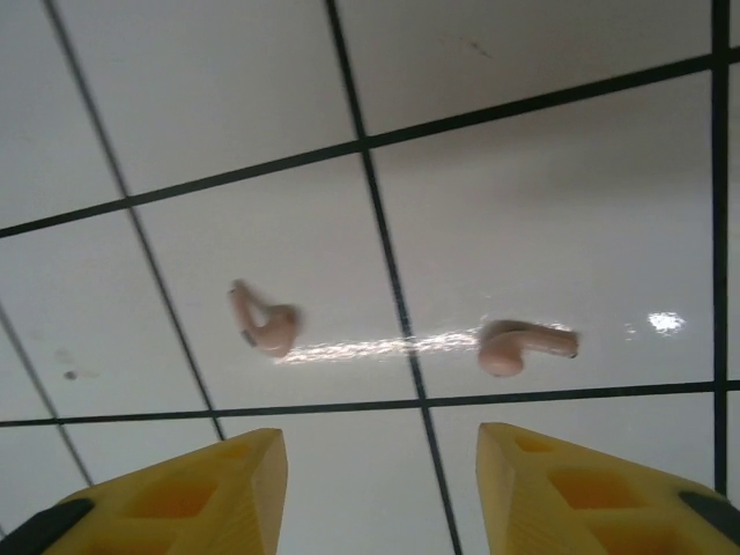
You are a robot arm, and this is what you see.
> What width must the gripper clear to close on the earbuds at (x=266, y=324) in inches?
0.7 in
> What is the distance between the camera and the earbuds at (x=266, y=324) in inches?
7.0 in
> Actual length of the earbuds at (x=266, y=324), please. (Unit: inches)
1.1 in
